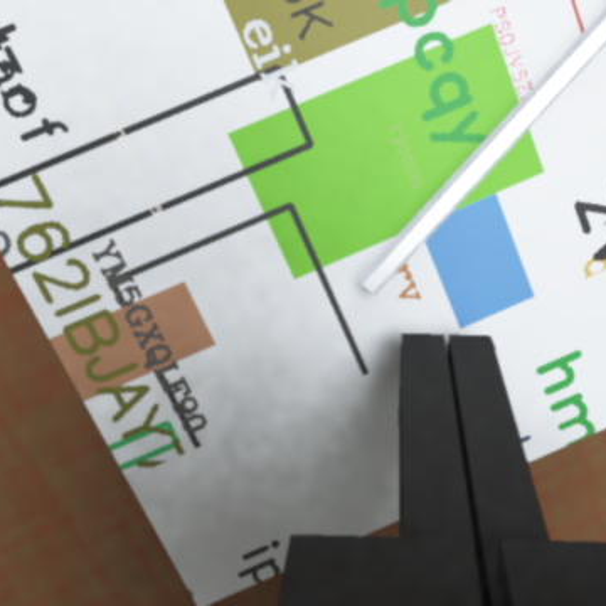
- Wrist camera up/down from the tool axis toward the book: Up
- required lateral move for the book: Left
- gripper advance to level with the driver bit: 0.4 inches
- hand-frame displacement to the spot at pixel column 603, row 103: 1.1 inches to the right, 1.7 inches up, 0.7 inches forward
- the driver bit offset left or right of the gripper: 0.4 inches to the right
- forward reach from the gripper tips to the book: 0.5 inches
